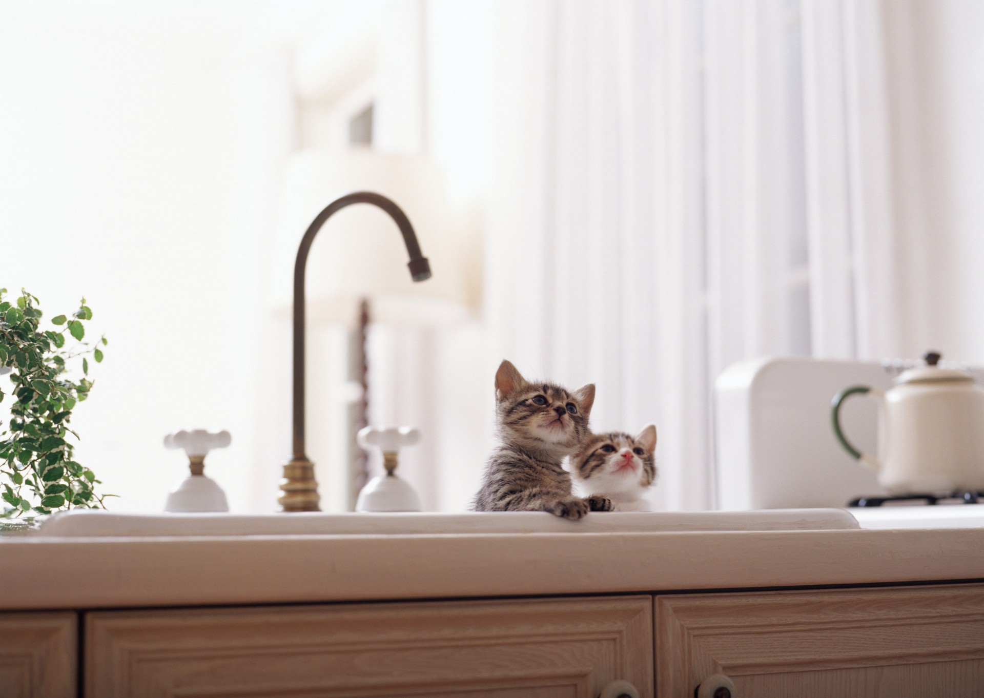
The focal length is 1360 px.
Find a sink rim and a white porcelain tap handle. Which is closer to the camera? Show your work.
Sink rim: pixel (425, 520), depth ≈ 114.4 cm
White porcelain tap handle: pixel (198, 441), depth ≈ 142.7 cm
Comparison: 114.4 < 142.7
Closer to the camera: sink rim
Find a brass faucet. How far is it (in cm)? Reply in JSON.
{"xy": [419, 271], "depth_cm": 164.4}
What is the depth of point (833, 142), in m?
1.961
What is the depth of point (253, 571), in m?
1.070
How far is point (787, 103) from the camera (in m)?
2.115
